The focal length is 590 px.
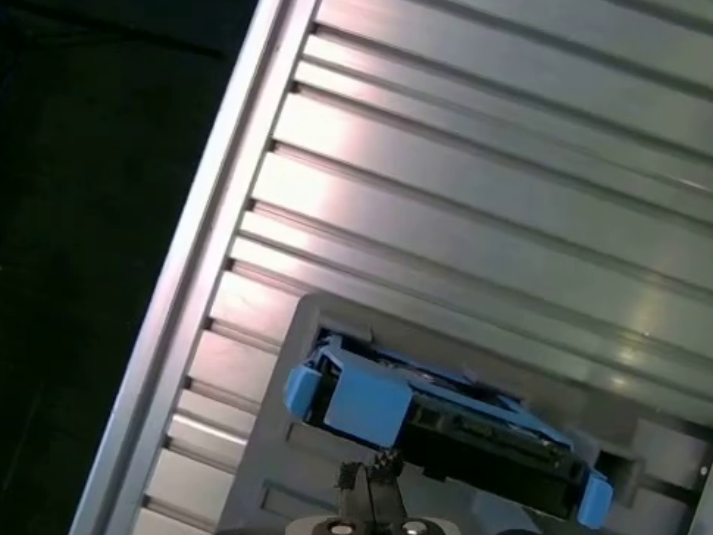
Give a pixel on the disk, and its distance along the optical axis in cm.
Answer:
(450,424), 21.0 cm

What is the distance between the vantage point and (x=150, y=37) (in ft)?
3.713

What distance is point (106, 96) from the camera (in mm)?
1158

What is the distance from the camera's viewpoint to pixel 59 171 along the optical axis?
1156 millimetres

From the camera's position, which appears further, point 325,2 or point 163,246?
point 163,246

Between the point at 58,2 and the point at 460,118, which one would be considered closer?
the point at 460,118

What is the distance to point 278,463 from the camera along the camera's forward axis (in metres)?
0.352

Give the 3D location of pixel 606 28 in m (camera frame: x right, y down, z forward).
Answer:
(0.155, -0.148, 0.364)

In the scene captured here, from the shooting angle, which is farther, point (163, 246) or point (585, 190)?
point (163, 246)

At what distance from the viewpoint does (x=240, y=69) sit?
0.365m

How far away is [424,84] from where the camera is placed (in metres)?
0.366

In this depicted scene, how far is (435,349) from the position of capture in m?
0.358

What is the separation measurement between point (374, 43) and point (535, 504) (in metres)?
0.280

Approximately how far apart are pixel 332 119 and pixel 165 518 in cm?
27.2

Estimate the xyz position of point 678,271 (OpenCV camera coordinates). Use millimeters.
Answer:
(197, 2, 364)

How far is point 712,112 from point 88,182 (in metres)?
1.100

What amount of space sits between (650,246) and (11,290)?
3.892 ft

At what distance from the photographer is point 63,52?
1163 millimetres
